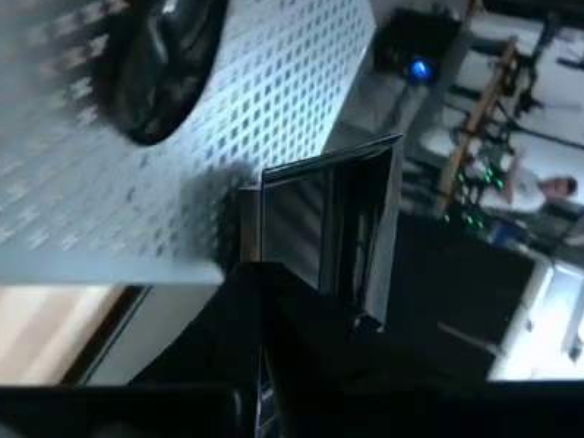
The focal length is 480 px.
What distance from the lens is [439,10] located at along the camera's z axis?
4.164 meters

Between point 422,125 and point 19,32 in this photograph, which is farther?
point 422,125

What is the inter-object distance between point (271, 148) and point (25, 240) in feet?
0.592

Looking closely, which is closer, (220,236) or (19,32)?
(19,32)

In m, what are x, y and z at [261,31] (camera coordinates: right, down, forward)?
(-0.017, -0.098, 0.245)

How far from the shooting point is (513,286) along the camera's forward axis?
414.6 centimetres

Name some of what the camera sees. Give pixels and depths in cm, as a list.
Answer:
- leaf plate [169, 47]: 16.6 cm

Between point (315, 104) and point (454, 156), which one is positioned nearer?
point (315, 104)

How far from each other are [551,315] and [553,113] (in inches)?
62.54

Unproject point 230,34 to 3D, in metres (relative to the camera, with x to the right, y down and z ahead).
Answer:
(-0.030, -0.088, 0.222)

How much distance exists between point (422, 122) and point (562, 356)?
2117 millimetres

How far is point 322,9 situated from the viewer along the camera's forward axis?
298 mm

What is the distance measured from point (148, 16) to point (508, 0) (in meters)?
4.991

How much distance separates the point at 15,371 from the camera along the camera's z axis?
390mm

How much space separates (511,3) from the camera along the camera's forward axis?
4373 mm

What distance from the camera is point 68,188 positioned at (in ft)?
0.556

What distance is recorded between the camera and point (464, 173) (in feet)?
11.240

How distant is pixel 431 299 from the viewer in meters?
4.327
